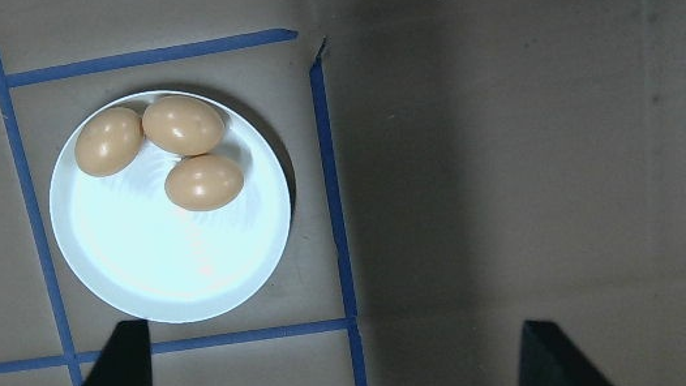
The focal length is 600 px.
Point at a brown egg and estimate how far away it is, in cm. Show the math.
Pixel: (110, 138)
Opposite edges: (81, 169), (136, 114)
Size in pixels = √((136 − 81)² + (169 − 114)²) = 78 px
Physical size ≈ 5.6 cm
Distance = focal length × physical size / size in pixels = 600 × 5.6 / 78 = 43.1 cm
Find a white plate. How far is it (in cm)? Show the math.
Pixel: (166, 262)
Opposite edges: (89, 286), (250, 125)
Size in pixels = √((250 − 89)² + (286 − 125)²) = 228 px
Physical size ≈ 18.4 cm
Distance = focal length × physical size / size in pixels = 600 × 18.4 / 228 = 48.4 cm
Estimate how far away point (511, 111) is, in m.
0.443
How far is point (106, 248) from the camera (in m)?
0.479
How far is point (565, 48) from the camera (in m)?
0.432
